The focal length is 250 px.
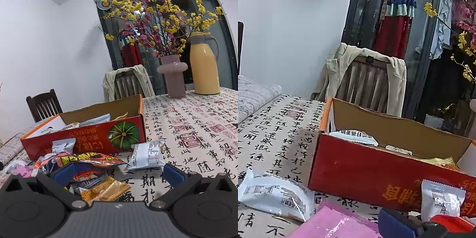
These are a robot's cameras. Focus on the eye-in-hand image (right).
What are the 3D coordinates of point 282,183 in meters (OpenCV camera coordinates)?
(-0.074, 0.064, 0.232)

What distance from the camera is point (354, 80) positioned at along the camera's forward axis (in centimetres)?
150.5

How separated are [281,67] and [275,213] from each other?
1769 millimetres

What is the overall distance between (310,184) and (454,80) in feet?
11.594

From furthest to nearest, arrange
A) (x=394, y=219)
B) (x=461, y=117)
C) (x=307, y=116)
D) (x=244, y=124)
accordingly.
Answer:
(x=461, y=117) > (x=307, y=116) > (x=244, y=124) > (x=394, y=219)

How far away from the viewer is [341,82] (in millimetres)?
1482

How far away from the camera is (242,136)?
14.07 inches

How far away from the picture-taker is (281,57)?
181.1 centimetres

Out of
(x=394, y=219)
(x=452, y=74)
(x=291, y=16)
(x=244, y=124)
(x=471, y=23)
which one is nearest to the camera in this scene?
(x=394, y=219)

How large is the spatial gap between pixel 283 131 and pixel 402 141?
237 mm

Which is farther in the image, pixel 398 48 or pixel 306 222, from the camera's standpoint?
pixel 398 48

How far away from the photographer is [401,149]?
1.651ft

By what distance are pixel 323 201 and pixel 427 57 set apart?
234.8 cm

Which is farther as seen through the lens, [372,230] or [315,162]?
[315,162]

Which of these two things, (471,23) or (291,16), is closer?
(471,23)

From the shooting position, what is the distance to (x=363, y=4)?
2031 millimetres

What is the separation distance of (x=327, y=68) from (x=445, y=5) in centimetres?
189.1

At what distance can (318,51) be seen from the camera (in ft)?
6.392

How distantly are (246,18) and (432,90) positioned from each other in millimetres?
2643

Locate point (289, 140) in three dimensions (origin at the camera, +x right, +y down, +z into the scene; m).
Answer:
(-0.112, 0.035, 0.398)

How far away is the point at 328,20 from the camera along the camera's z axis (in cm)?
191.5

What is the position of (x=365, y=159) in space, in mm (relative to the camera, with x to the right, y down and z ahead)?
(10, 42, 260)

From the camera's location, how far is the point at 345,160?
0.857ft
